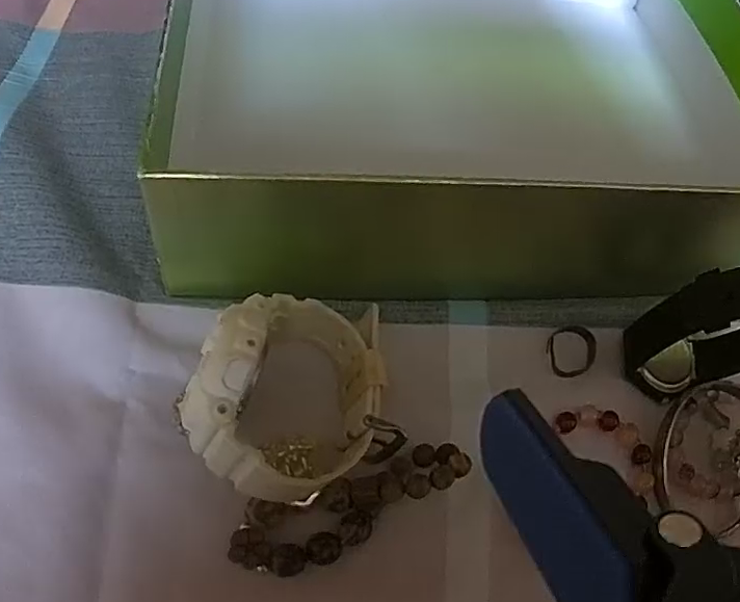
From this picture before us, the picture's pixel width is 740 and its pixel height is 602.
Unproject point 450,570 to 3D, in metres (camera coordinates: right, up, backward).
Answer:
(0.030, -0.088, -0.198)

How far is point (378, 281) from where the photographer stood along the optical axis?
0.23 metres

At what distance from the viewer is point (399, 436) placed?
21.6 centimetres

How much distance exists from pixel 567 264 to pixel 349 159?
4.06 inches

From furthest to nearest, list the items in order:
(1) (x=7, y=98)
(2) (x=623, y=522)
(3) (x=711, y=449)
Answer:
1. (1) (x=7, y=98)
2. (3) (x=711, y=449)
3. (2) (x=623, y=522)

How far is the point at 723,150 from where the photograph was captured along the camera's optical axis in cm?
29.4

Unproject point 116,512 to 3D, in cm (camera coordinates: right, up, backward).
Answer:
(-7.8, -7.1, -18.8)

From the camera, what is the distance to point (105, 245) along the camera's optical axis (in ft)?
0.76

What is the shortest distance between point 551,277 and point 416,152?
0.09 m

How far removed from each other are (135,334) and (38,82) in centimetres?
14.7

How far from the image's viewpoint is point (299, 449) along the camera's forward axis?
0.656ft

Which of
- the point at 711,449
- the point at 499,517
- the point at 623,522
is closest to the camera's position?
the point at 623,522

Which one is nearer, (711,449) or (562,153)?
(711,449)

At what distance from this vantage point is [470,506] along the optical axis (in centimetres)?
20.9

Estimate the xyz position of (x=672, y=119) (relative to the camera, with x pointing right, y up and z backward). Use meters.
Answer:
(0.171, 0.091, -0.315)

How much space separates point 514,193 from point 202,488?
13.3 cm

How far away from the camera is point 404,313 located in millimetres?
238

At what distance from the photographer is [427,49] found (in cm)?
30.9

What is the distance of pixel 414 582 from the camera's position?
0.638ft

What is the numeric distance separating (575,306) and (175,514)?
6.61 inches

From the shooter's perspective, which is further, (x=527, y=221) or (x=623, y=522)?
(x=527, y=221)

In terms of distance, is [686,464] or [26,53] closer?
[686,464]

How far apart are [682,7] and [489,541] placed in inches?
11.68
